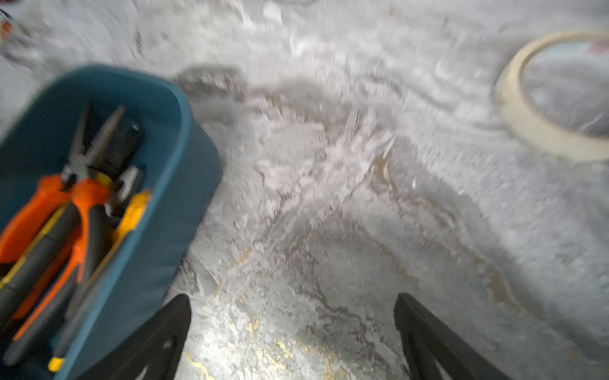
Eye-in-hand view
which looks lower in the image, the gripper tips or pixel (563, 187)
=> the gripper tips
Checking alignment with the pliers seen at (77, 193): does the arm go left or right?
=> left
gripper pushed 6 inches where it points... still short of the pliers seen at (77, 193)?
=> no
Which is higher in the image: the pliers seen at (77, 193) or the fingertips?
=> the pliers seen at (77, 193)
